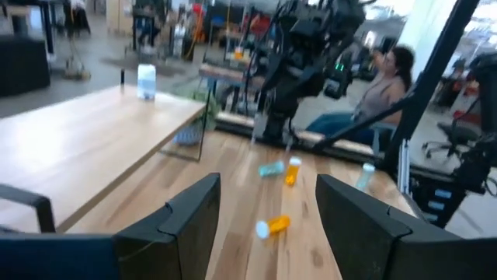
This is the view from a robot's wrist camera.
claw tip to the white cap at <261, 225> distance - 34 centimetres.
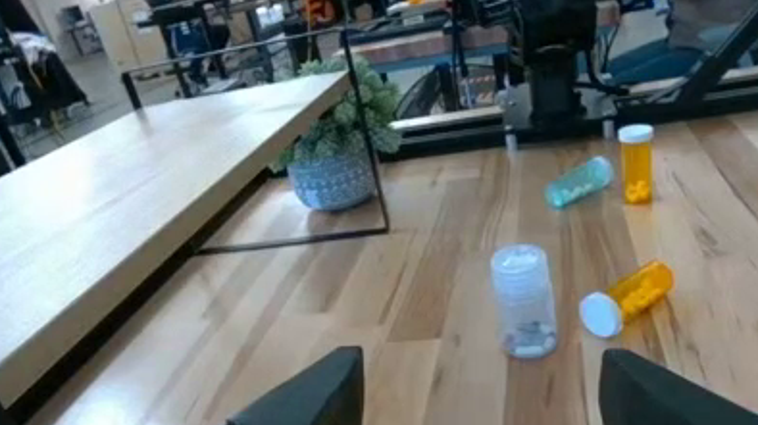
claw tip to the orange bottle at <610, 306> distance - 27 centimetres.
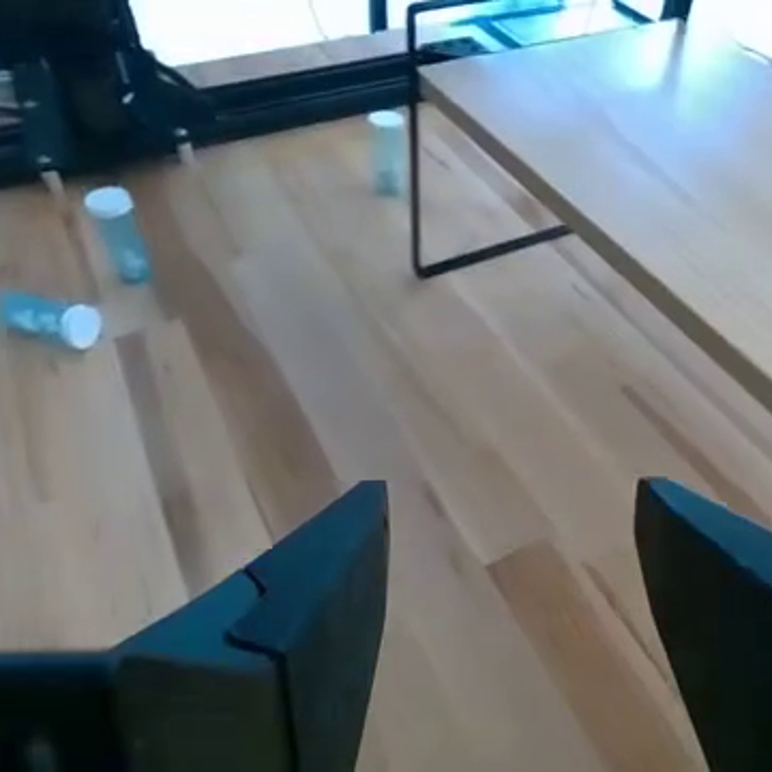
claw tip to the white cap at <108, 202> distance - 43 centimetres.
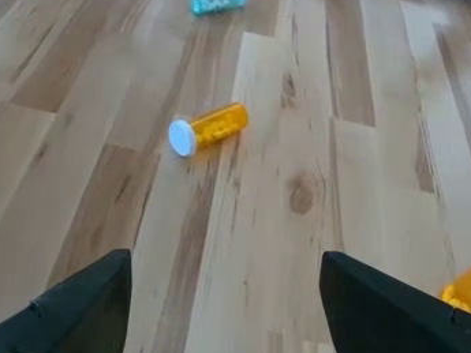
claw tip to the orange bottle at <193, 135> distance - 23 centimetres.
